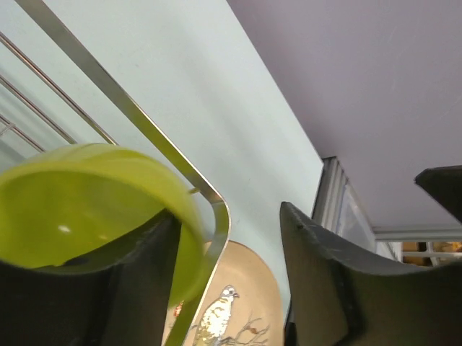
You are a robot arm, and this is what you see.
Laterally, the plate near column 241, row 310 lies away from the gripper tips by 1.1 centimetres right.
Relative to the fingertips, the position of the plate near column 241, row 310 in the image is lower.
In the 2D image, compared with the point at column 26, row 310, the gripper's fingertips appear higher.
